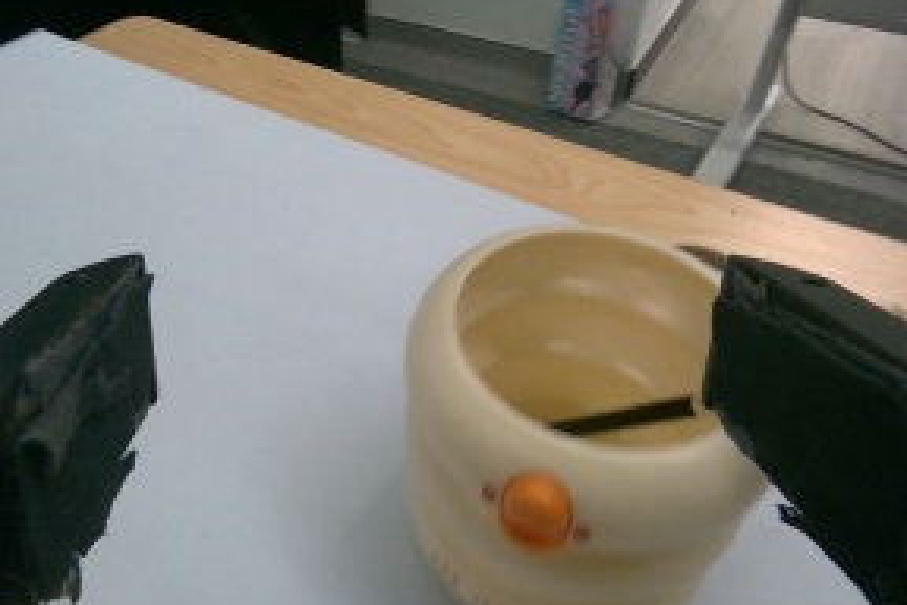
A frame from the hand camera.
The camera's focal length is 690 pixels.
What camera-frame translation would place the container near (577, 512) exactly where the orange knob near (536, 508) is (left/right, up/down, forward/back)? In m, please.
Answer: left by 0.009, up by 0.000, forward by 0.001
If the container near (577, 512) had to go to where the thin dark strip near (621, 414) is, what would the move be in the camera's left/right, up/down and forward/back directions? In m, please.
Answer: right by 0.042, up by 0.003, forward by 0.086
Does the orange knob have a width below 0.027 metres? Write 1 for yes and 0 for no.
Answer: 1
